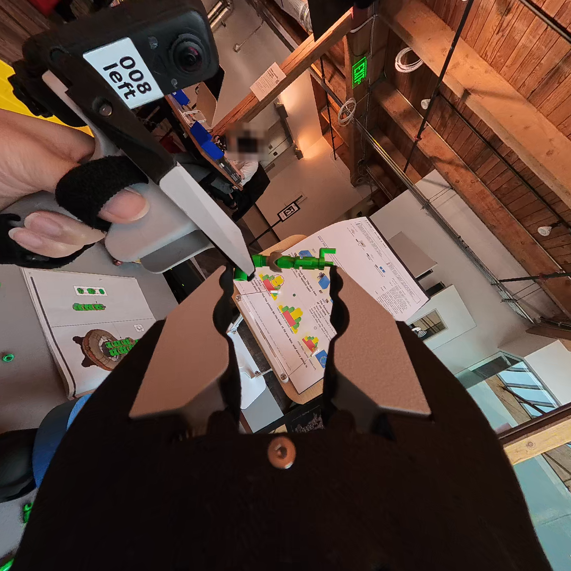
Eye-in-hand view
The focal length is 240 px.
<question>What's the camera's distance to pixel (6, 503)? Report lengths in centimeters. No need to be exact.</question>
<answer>approx. 21cm</answer>
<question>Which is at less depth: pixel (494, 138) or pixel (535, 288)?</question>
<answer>pixel (494, 138)</answer>
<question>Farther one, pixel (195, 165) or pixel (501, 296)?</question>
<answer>pixel (501, 296)</answer>
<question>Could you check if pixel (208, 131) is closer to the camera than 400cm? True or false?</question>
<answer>true</answer>
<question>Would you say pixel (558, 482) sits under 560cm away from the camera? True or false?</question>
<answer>true</answer>
